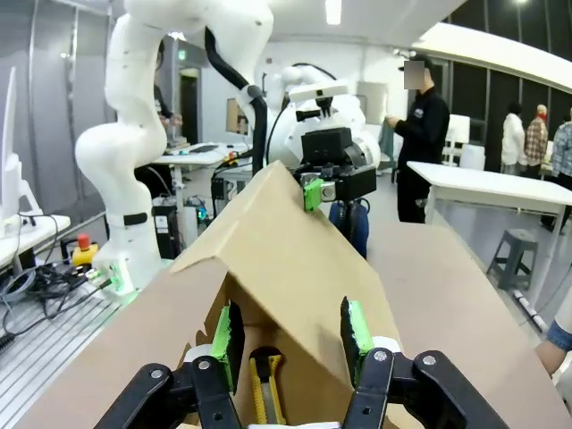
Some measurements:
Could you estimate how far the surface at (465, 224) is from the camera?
3.35 m

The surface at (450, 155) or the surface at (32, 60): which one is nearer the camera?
The surface at (32, 60)

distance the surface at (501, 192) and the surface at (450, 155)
3.49 m

